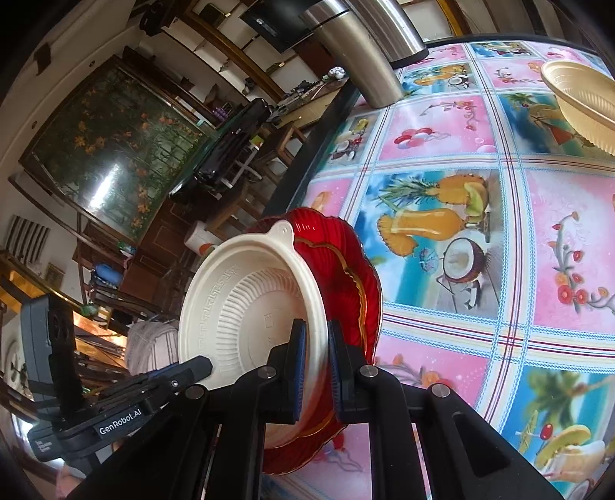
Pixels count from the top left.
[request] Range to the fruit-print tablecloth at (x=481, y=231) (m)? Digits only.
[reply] 0.128
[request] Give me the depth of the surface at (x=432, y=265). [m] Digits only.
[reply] 0.142
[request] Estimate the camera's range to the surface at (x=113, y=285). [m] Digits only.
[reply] 1.817
